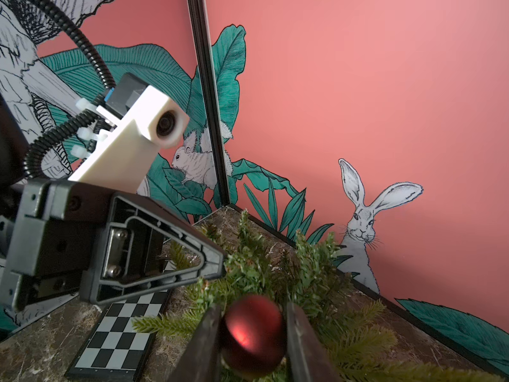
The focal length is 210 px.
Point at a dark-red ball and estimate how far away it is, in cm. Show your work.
Pixel: (253, 328)
Edges: (221, 338), (286, 335)
Size in pixels = √((286 − 221)² + (338 − 335)²) = 65 px
Real size ≈ 2.3 cm
Distance from the camera = focal length × real size / size in pixels = 210 × 2.3 / 65 = 7.4 cm
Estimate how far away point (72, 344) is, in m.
0.475
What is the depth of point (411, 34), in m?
0.333
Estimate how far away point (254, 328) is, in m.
0.073
